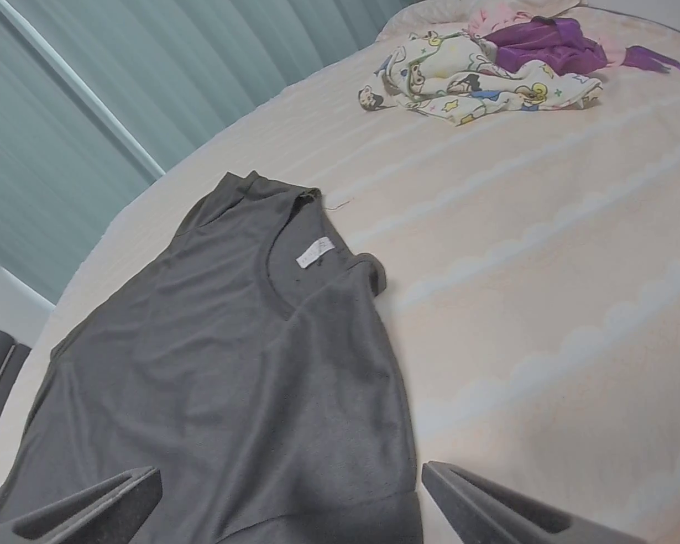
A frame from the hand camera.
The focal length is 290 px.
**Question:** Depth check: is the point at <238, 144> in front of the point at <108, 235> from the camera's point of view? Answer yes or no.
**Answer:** Yes

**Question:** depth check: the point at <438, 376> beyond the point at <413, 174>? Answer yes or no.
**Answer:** No

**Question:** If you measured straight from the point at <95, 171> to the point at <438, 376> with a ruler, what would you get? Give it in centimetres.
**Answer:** 198.7 centimetres

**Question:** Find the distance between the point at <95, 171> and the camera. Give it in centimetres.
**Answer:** 130.3 centimetres

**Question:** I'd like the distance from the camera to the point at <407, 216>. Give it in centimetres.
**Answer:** 23.6 centimetres

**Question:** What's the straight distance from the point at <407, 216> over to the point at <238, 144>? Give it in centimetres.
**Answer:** 67.1 centimetres

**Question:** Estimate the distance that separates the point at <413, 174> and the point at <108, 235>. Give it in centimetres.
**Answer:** 124.3 centimetres

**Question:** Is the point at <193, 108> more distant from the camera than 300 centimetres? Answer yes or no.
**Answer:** No

